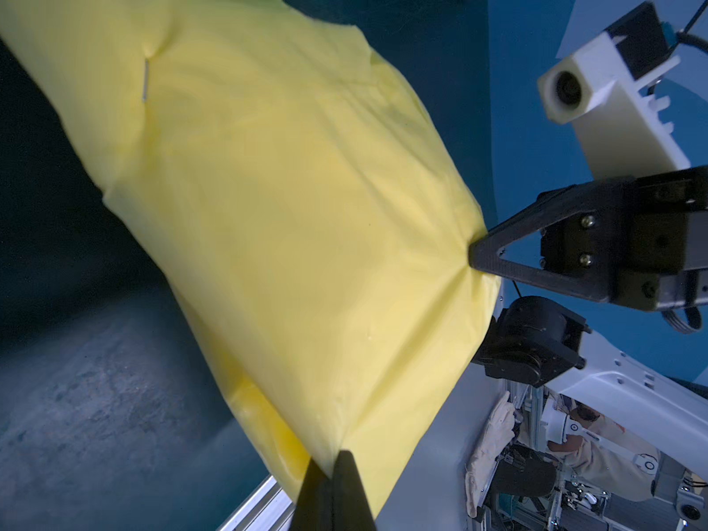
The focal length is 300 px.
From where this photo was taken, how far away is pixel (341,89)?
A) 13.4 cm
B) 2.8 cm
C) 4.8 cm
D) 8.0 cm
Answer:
A
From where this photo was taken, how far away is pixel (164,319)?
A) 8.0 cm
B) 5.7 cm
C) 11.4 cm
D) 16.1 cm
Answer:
D
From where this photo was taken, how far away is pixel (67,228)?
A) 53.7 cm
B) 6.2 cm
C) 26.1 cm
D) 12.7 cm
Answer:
D
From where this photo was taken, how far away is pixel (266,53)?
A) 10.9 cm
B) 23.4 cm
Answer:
A
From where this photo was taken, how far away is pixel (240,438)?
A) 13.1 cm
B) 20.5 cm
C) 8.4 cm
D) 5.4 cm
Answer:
B
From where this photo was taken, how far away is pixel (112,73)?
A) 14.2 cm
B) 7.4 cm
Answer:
B
